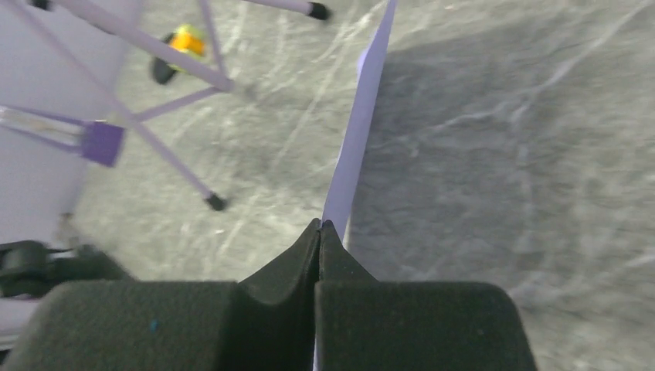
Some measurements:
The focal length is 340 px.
* **point (131, 216) depth estimate:** 627 mm
* **measured distance point (208, 179) to point (148, 207):** 175 mm
* **point (556, 250) camera depth:** 236 mm
* **estimated depth of point (208, 179):** 505 mm
